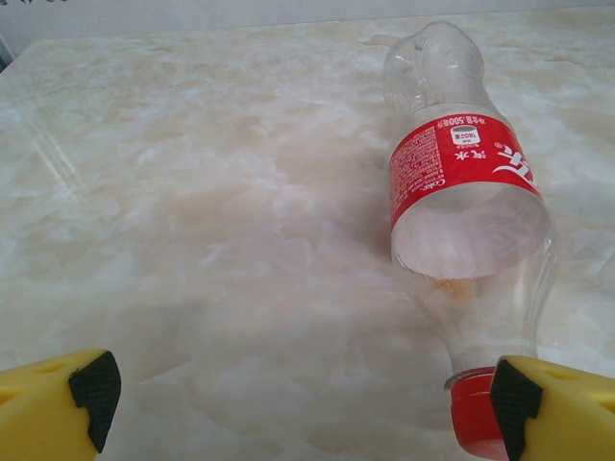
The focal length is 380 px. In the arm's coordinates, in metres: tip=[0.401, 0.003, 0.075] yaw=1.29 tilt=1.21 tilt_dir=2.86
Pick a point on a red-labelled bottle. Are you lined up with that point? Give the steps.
Red-labelled bottle: at (461, 183)
Going straight down, the gripper lands at: (306, 440)
Error right in the image: about 0.058 m
Error up in the image: about 0.070 m
Image right, in the arm's axes = (cos(yaw), sin(yaw)) = (cos(1.29), sin(1.29)) = (0.277, 0.961)
Image up, in the arm's axes = (-sin(yaw), cos(yaw)) = (-0.961, 0.277)
Move = error right * image right + error up * image up = 0.058 * (0.277, 0.961) + 0.070 * (-0.961, 0.277) = (-0.051, 0.075) m
Goal = tip + move = (0.401, 0.003) + (-0.051, 0.075) = (0.350, 0.078) m
Length of the move = sqrt((-0.051)^2 + 0.075^2) = 0.091 m
Lined up (within 0.02 m)? 0.091 >= 0.02, so no
